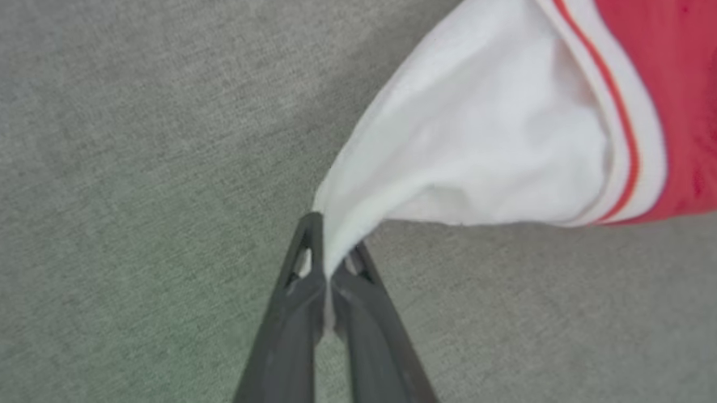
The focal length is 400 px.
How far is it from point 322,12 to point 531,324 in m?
0.158

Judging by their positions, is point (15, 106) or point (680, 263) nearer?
point (15, 106)

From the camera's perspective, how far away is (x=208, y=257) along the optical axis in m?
0.145

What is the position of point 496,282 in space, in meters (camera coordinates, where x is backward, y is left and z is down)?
(-0.173, -0.057, 0.033)

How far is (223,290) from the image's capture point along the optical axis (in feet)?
0.479

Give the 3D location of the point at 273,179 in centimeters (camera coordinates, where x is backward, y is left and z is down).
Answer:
(-15.2, 3.3, -0.9)

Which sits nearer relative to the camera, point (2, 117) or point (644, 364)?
point (2, 117)

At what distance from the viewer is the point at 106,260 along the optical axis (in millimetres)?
137

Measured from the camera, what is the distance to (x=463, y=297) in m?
0.169

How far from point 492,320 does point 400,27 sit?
0.130m

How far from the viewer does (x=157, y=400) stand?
5.48 inches

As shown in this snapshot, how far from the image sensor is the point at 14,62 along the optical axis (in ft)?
0.437

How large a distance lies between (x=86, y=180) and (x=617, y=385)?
0.238 m

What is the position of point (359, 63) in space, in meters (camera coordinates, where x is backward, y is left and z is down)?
(-0.164, -0.001, -0.058)

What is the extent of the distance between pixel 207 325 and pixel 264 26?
11.8cm

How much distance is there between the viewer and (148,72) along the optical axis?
0.144 metres

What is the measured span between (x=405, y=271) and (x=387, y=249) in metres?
0.011

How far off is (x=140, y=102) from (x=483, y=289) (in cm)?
15.5

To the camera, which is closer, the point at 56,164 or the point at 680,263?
the point at 56,164

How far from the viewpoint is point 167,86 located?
0.145 metres

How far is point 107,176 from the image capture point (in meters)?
0.138
